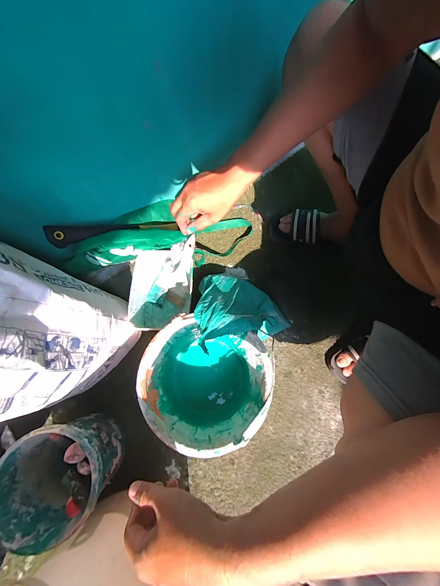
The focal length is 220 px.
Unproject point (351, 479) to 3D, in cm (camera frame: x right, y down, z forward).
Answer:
(11.3, 16.0, 19.0)

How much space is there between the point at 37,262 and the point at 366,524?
1.673 ft

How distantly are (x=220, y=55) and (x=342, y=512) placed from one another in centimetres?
74.3

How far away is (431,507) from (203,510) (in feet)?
0.604

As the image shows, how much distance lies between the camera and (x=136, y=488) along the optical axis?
256 mm

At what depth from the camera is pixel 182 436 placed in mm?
387

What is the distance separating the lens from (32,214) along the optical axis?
40.6 centimetres

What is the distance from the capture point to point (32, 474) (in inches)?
16.46

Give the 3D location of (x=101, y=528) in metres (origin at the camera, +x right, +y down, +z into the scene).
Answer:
(-0.194, 0.384, 0.358)

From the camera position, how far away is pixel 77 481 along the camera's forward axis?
1.128 ft

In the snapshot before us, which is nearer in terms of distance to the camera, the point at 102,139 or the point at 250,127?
the point at 102,139

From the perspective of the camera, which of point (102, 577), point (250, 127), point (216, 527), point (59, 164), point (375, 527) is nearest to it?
point (375, 527)

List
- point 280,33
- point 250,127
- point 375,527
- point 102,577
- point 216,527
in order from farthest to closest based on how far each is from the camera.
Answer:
point 250,127 → point 280,33 → point 102,577 → point 216,527 → point 375,527

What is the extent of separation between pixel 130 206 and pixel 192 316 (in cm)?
31.3

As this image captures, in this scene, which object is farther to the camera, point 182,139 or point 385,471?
point 182,139

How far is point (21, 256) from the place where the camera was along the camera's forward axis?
33.3 centimetres

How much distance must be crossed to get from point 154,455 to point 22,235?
541 mm

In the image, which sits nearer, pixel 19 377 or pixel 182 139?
pixel 19 377

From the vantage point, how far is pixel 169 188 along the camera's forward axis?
563 millimetres

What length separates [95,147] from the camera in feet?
1.374

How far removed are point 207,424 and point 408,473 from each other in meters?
0.340

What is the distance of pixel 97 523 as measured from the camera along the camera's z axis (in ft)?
1.219

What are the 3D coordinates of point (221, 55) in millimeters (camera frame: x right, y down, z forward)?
(4, -503, 465)
